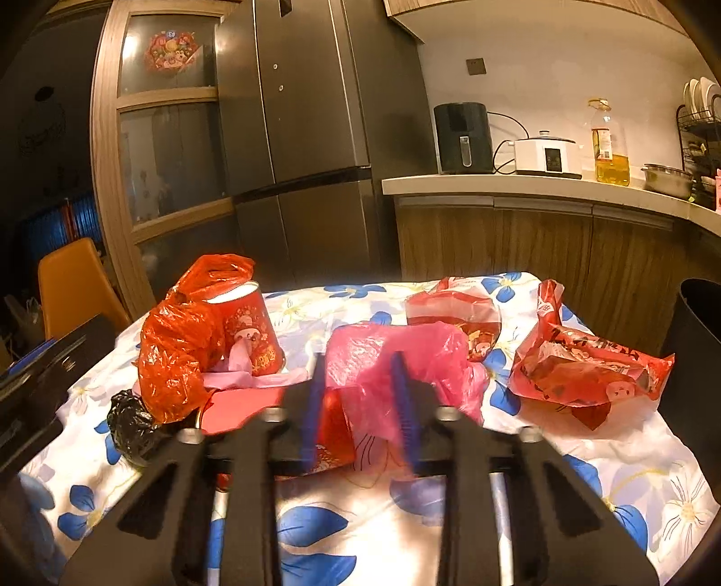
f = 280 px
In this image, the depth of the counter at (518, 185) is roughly 59.1 centimetres.
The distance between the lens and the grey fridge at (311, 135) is 74.9 centimetres.
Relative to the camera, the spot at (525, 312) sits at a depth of 31.0 centimetres.
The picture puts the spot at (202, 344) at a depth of 15.8 centimetres.
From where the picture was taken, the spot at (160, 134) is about 82.4 centimetres away.
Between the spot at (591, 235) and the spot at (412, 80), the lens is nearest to the spot at (591, 235).
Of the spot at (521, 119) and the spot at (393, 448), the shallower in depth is the spot at (393, 448).
